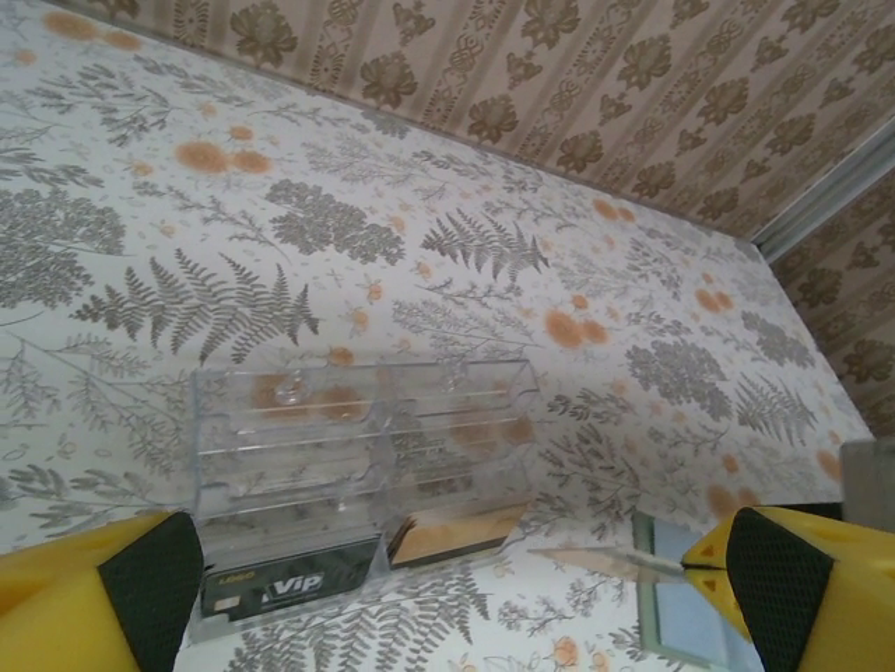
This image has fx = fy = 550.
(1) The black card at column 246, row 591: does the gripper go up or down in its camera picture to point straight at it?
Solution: The gripper should go down.
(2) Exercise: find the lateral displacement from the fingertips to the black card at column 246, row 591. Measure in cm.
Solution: For the black card at column 246, row 591: 10.3 centimeters to the left.
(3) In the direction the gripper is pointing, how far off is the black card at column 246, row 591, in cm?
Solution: Estimated 11.4 centimeters.
